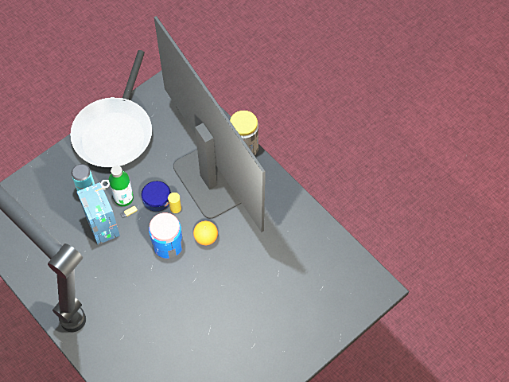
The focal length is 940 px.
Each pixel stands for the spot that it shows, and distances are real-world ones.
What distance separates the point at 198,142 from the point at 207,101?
213 mm

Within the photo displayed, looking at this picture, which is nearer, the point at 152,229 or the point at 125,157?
the point at 152,229

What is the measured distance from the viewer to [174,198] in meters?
2.644

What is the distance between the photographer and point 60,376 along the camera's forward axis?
11.044ft

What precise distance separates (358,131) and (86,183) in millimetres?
1535

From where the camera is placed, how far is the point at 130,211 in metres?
2.689

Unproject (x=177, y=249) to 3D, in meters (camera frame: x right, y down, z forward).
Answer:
(-0.213, 0.162, 2.602)

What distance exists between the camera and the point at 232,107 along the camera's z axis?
3.900 metres

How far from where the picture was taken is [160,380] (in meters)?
2.467

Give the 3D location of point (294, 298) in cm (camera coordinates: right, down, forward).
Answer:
(11.0, 29.4, 257.5)

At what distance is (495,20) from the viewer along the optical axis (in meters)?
4.112

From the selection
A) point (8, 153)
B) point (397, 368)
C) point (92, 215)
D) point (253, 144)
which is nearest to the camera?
point (92, 215)

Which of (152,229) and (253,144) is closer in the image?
(152,229)

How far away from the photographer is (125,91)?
2.832 m

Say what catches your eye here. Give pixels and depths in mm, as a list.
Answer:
- jar [165, 235]: 2523 mm

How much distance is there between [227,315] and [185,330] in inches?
4.77

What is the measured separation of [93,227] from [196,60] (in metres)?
1.610

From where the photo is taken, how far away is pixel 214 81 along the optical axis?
3959 millimetres
